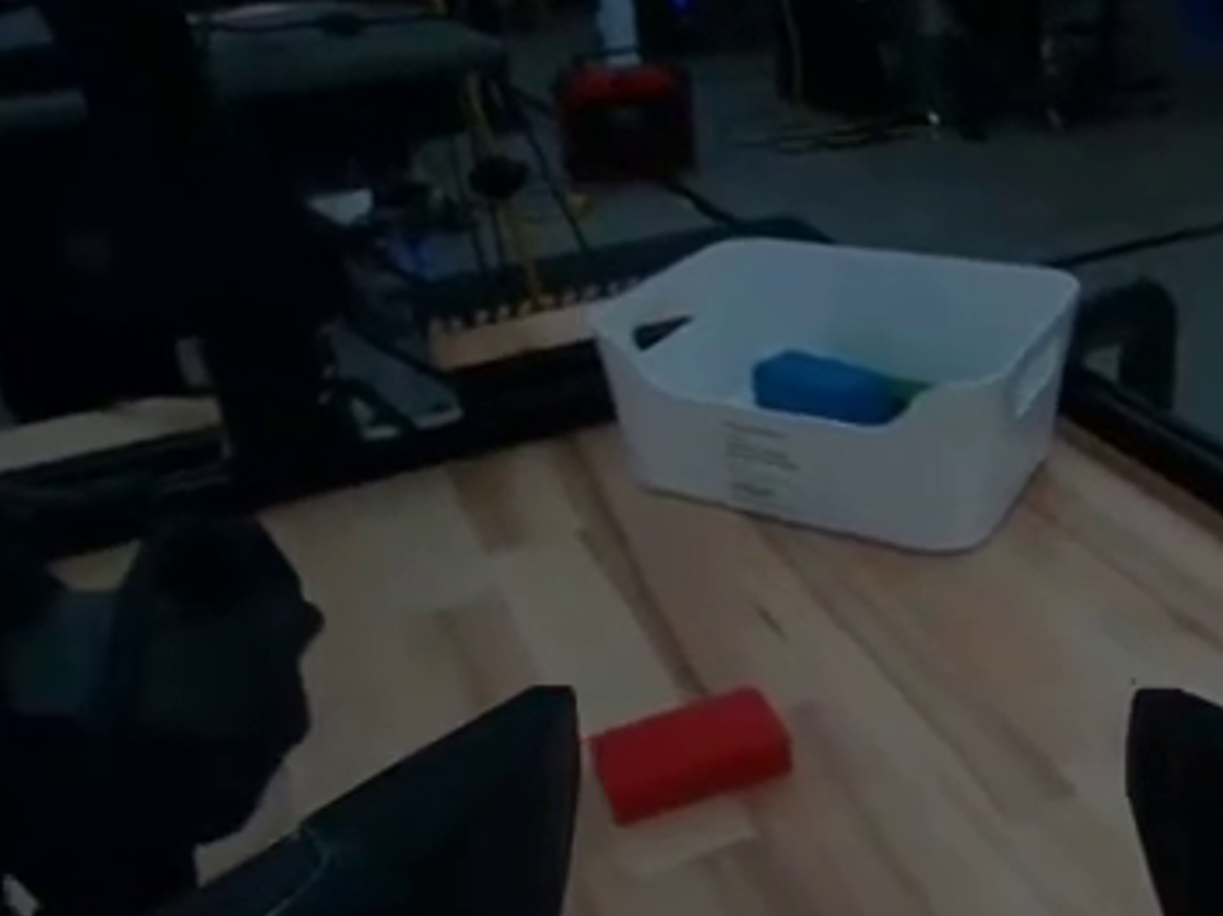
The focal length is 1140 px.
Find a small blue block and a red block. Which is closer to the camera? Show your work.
Small blue block: at (808, 386), depth ≈ 54.7 cm
Red block: at (711, 746), depth ≈ 36.6 cm
Depths: 36.6 < 54.7
Answer: red block
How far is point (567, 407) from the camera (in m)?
0.599
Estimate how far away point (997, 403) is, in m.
0.441
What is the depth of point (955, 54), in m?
4.391
